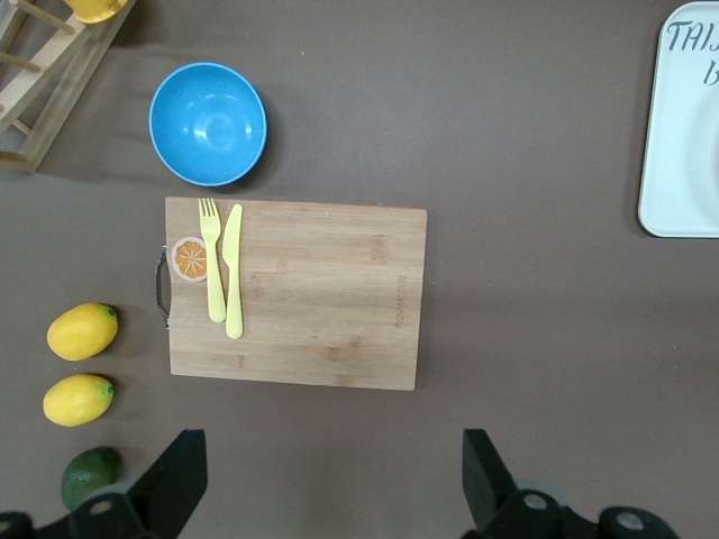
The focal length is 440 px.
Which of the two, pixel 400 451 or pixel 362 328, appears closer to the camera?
pixel 362 328

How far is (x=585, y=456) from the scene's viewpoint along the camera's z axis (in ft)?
1.922

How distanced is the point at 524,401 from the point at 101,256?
1.922 feet

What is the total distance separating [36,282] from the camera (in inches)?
22.41

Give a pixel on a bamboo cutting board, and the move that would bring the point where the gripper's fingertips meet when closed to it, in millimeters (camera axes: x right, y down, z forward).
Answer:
(326, 294), offset (-36, -37, 386)

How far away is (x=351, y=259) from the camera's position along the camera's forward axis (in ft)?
1.776

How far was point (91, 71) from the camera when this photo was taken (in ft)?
1.699

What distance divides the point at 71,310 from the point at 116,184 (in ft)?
0.549

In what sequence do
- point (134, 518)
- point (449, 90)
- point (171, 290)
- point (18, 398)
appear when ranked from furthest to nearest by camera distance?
1. point (18, 398)
2. point (171, 290)
3. point (449, 90)
4. point (134, 518)

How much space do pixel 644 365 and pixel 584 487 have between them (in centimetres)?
18.8

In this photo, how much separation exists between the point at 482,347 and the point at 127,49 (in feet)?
1.882

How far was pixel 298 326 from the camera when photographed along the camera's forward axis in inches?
21.98

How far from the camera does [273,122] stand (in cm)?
52.8

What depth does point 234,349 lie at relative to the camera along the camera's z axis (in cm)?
56.5

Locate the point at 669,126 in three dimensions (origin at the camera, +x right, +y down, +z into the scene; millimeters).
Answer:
(365, -177, 515)

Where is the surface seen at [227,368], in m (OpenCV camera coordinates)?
(-0.178, 0.124, 0.569)

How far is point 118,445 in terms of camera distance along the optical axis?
0.602 m

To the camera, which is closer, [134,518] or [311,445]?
[134,518]
